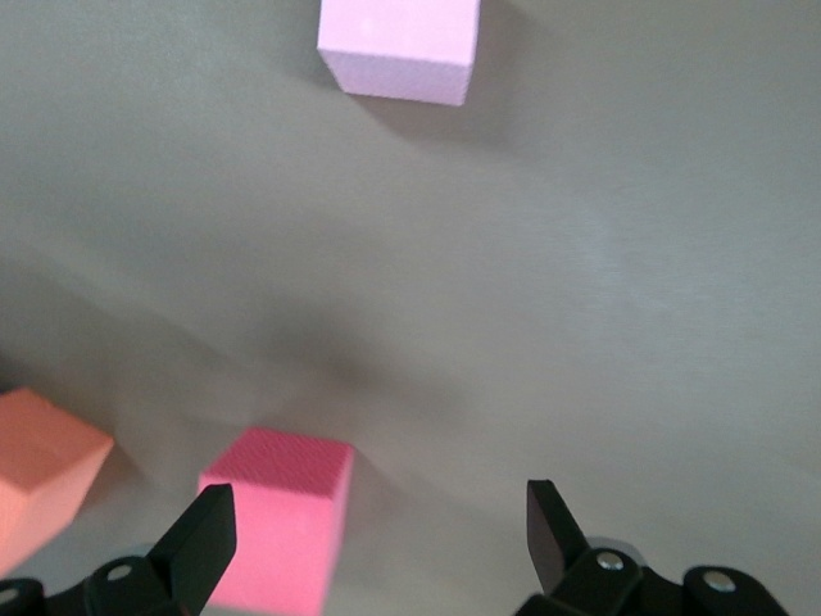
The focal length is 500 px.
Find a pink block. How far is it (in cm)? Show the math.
Pixel: (400, 45)
Edges: (320, 53), (475, 53)
Span in the image = 475 - 320 = 155 px
True span ≈ 6.2 cm
Distance from the camera = focal length × true span / span in the image = 500 × 6.2 / 155 = 20.0 cm
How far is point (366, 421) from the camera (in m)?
0.27
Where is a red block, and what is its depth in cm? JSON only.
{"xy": [276, 516], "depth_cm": 21.4}
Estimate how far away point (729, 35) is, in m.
0.24
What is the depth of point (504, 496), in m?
0.27
